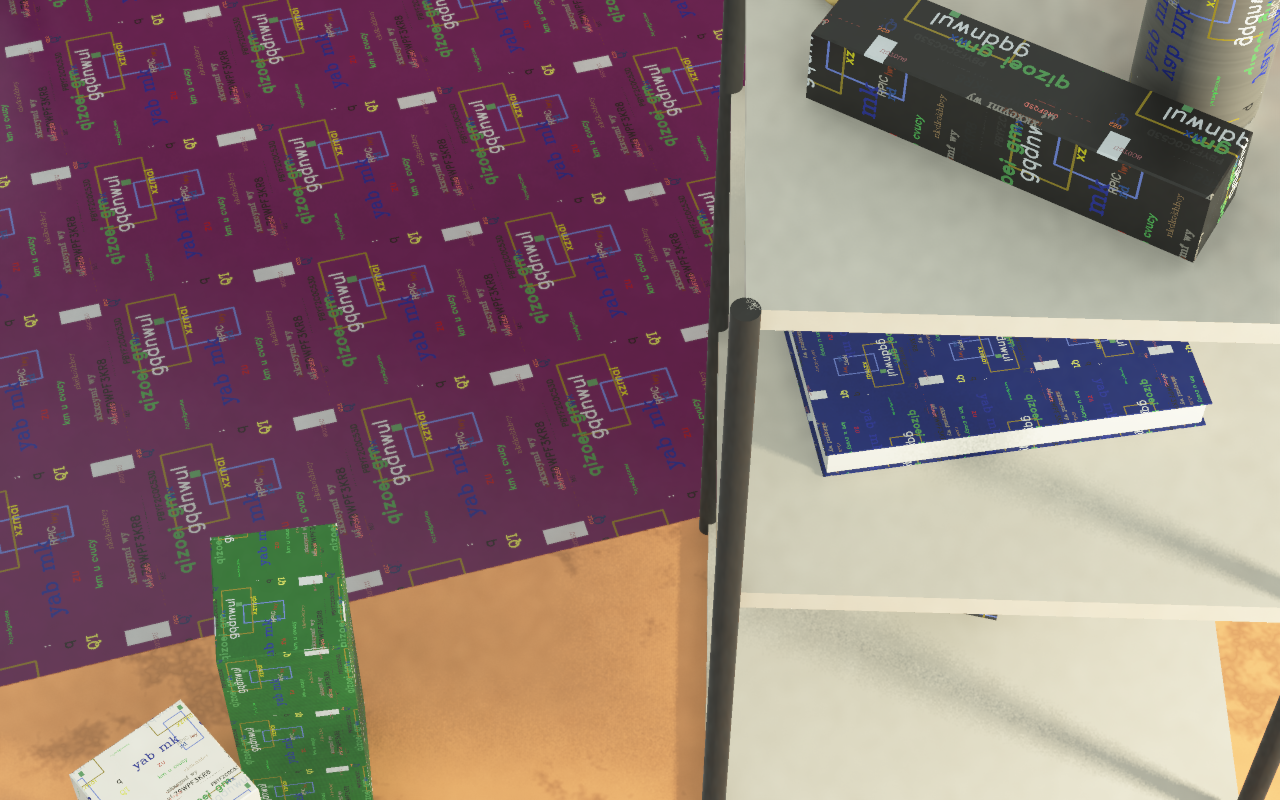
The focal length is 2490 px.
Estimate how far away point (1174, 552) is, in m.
1.11
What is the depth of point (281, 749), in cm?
138.9
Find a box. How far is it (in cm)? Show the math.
Pixel: (1030, 118)
Endpoints: (817, 26), (1230, 200)
Apparent size = sqrt((1230 - 817)**2 + (200 - 26)**2) = 448 px
True size ~ 17.4 cm
Distance from the camera = focal length * true size / apparent size = 2490 * 17.4 / 448 = 96.7 cm
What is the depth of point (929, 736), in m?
1.27
